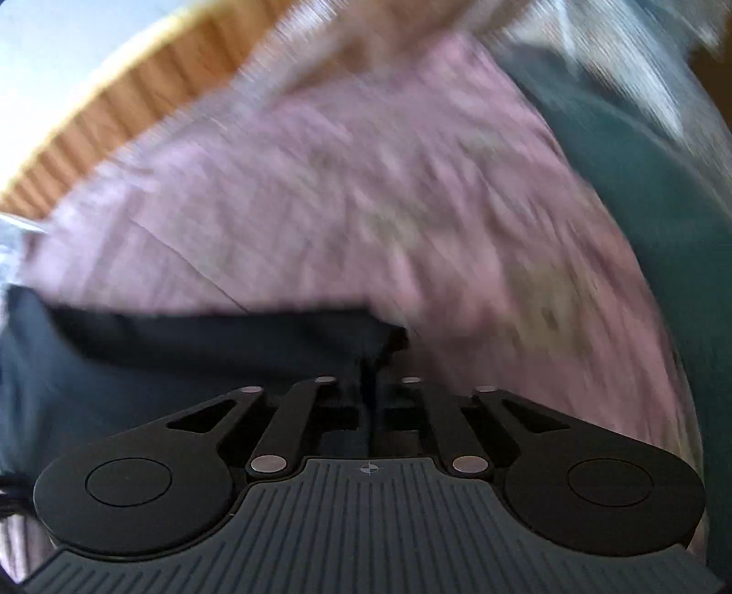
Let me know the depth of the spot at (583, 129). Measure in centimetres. 26.1 centimetres
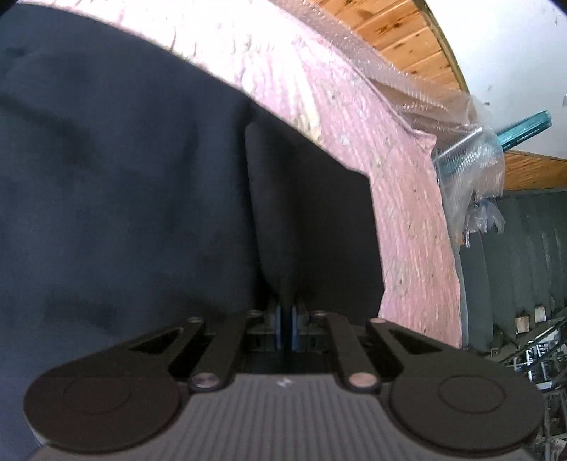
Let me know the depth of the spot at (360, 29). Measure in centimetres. 36.0 centimetres
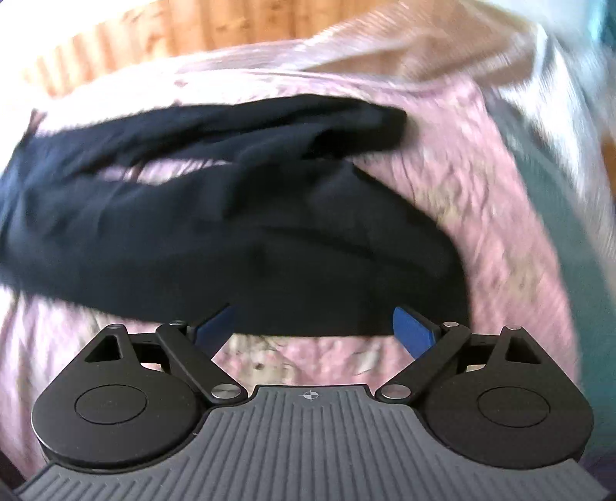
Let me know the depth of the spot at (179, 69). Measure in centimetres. 48.6 centimetres
